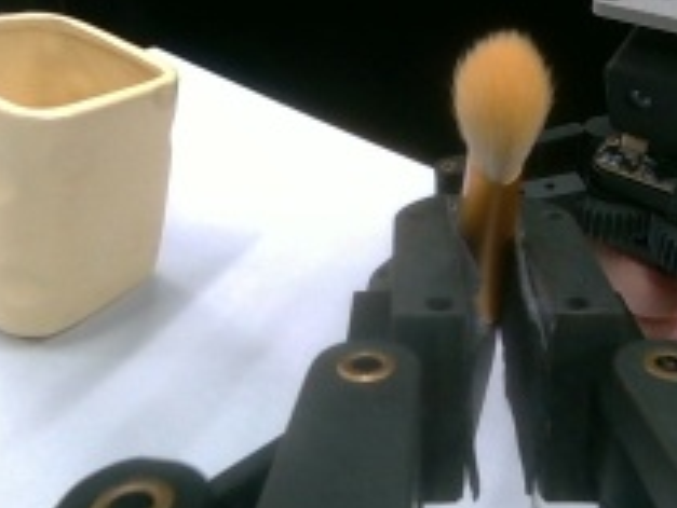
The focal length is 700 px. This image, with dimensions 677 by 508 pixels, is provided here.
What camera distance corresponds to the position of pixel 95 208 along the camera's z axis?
11.25 inches

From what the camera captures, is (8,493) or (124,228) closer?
(8,493)

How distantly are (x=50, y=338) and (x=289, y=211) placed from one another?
16.7 centimetres

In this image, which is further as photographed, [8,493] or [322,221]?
[322,221]

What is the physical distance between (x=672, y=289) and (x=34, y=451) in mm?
234

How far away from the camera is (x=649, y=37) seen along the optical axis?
0.685 feet

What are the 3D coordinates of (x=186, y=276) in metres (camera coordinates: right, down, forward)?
(-0.076, 0.011, 0.367)

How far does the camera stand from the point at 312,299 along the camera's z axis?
37.5 centimetres

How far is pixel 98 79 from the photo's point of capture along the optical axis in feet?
1.058

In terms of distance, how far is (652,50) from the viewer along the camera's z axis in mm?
206

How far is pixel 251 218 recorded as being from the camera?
0.423 metres

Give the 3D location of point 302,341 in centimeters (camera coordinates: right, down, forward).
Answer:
(-1.6, 4.2, 34.8)

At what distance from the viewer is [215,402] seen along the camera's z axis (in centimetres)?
30.6

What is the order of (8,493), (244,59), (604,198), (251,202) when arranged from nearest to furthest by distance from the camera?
(604,198), (8,493), (251,202), (244,59)

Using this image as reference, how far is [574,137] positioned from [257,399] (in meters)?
0.173

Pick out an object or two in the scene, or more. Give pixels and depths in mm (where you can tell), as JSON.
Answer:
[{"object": "cup", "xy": [34, 169], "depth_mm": 257}, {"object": "orange bristles", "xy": [500, 105]}]

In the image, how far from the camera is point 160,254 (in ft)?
1.237

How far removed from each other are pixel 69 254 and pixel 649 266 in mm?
219
